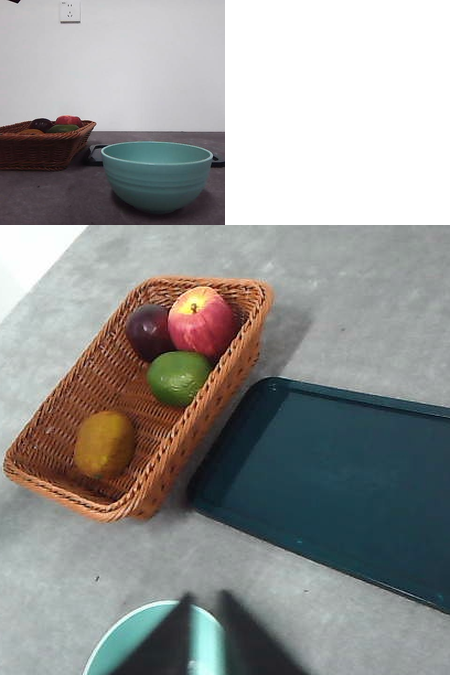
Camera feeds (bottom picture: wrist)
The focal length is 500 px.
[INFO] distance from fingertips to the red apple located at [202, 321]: 41 centimetres.
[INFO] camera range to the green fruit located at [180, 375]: 48 centimetres.
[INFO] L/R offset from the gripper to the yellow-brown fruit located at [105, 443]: Left by 10 centimetres.
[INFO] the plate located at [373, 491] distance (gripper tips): 31 centimetres.
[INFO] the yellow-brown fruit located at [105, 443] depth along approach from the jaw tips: 36 centimetres.
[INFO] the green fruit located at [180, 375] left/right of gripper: Left.
